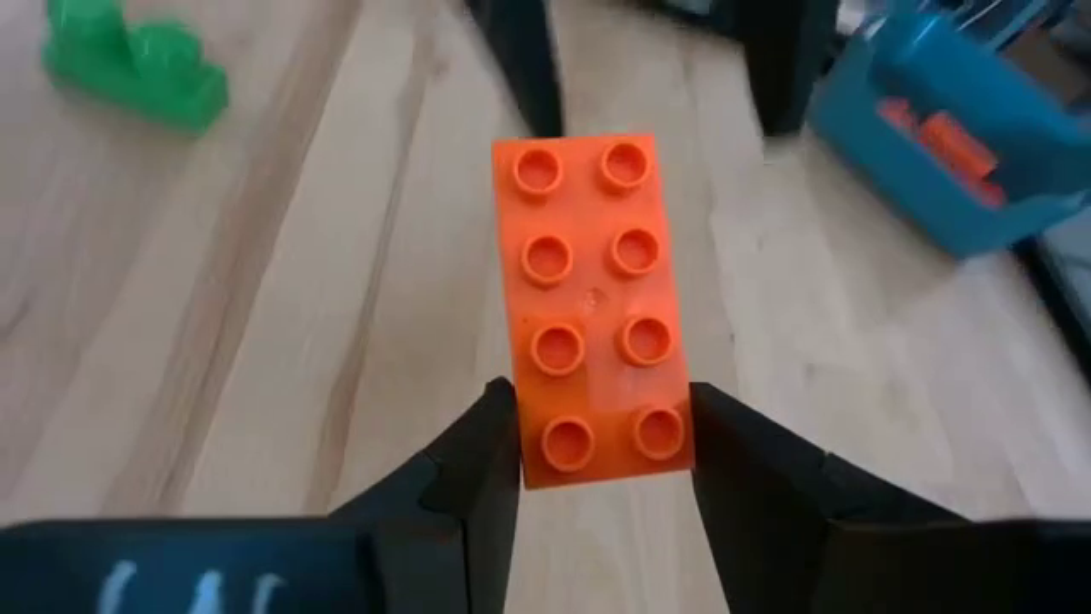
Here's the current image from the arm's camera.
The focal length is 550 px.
Measuring in pixels up from the bottom edge of the photo, is the orange block at (585, 236) at a lesser height than the green block at (138, 67)?
(a) no (b) yes
(b)
Which sits closer to the frame's left border: the green block at (138, 67) or the orange block at (585, 236)?
(a) the orange block (b) the green block
(b)
With x increasing to the right across the image, is the x-coordinate of the orange block at (585, 236) less than that of the green block at (138, 67)?
(a) no (b) yes
(a)
